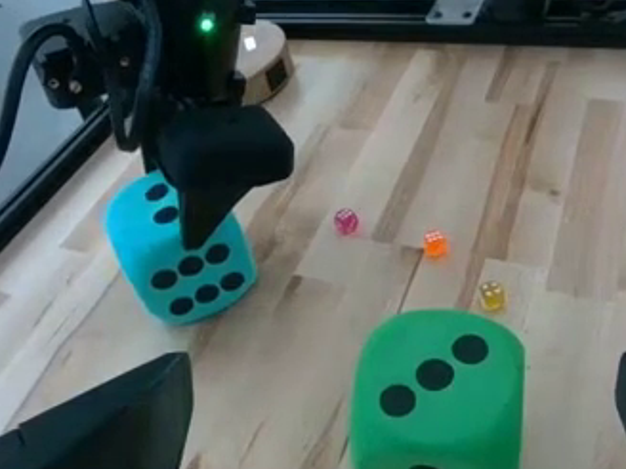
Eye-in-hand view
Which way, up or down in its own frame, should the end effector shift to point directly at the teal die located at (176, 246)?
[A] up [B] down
[B]
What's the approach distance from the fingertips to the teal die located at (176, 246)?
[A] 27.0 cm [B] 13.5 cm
[A]
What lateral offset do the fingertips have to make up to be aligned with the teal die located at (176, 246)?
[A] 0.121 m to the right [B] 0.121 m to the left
[B]
